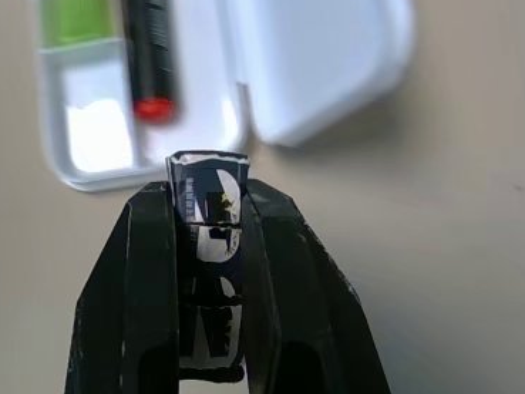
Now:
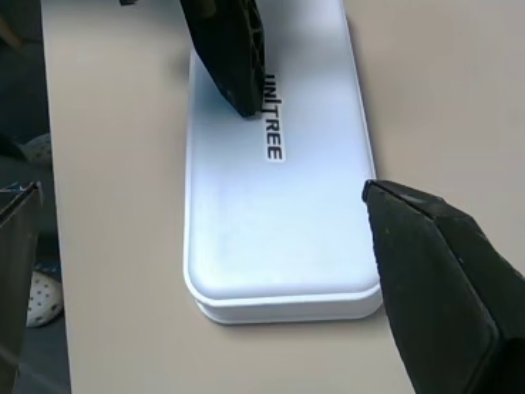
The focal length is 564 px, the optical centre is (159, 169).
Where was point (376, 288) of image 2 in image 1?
[236, 137]
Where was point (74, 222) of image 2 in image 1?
out of view
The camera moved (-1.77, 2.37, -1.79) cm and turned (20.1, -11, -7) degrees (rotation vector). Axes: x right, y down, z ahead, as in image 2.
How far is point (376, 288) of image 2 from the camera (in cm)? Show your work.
In image 1: (236, 137)
Lens distortion: small
Without the rotation = (236, 137) rotated by (-20.1, 11, 7) degrees = (349, 361)
Disparity in y = 361 − 288 = 73 px
Pixels from centre = 361 − 169 = 192 px
Depth = (focal length × move down − pixels from centre × move ahead) ÷ disparity = (564 × 2.37 − 192 × (-1.79)) ÷ 73 = (1336.68 − (-343.68)) ÷ 73 = 1680.36 ÷ 73 = 23.0 cm
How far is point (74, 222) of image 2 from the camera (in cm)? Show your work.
In image 1: out of view, so can't triangulate
Estimated depth ≈ 30.0 cm
